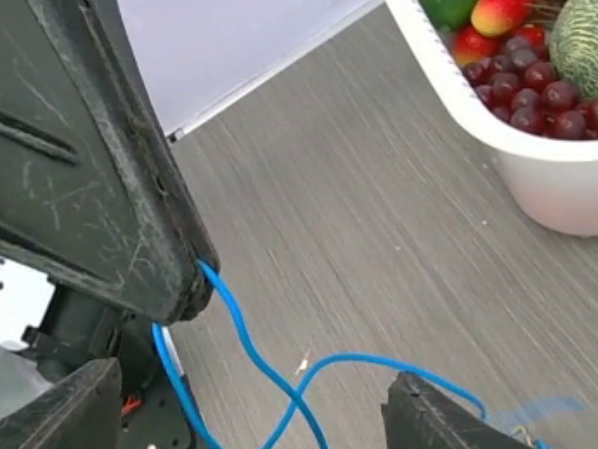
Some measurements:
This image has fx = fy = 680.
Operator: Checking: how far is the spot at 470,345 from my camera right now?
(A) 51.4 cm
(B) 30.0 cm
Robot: (A) 51.4 cm
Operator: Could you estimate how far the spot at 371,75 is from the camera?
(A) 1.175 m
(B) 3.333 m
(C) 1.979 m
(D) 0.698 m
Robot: (D) 0.698 m
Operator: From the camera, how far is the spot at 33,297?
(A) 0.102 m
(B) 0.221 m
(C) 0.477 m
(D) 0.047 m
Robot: (C) 0.477 m
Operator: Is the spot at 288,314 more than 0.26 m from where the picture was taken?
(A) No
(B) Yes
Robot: (B) Yes
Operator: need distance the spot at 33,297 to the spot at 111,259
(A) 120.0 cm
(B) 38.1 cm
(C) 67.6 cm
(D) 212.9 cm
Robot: (B) 38.1 cm
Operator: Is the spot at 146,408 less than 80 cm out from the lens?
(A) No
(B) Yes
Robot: (B) Yes
